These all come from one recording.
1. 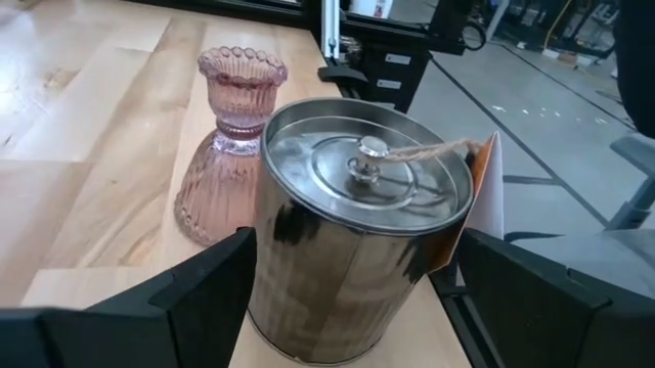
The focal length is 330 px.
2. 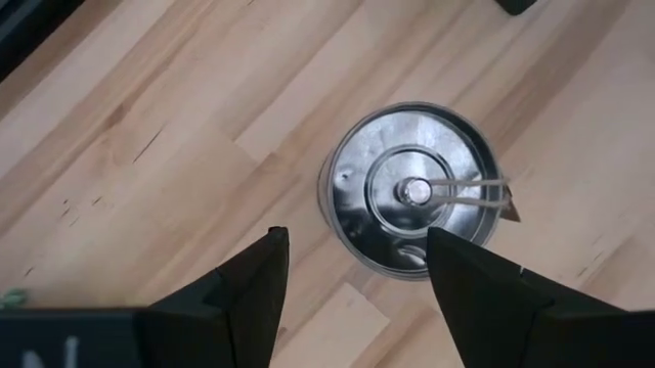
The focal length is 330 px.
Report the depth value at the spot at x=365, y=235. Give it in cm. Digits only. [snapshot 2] 13.9
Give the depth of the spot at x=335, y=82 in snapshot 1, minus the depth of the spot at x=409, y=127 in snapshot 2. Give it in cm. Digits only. 24.2
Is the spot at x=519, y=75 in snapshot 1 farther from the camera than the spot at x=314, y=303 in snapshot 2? Yes.
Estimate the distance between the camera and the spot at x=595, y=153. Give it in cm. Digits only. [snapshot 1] 247.8
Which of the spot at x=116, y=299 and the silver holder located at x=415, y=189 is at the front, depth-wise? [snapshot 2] silver holder located at x=415, y=189
